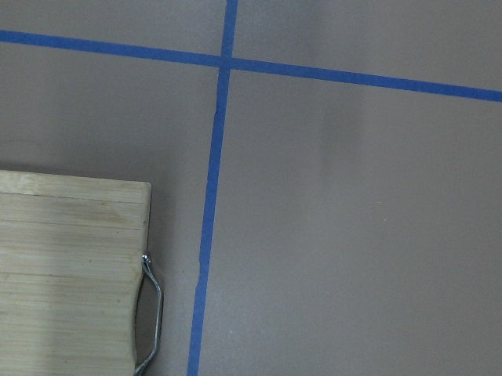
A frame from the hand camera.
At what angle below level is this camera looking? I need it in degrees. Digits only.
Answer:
86
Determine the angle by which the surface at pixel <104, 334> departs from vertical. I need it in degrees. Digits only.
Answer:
89
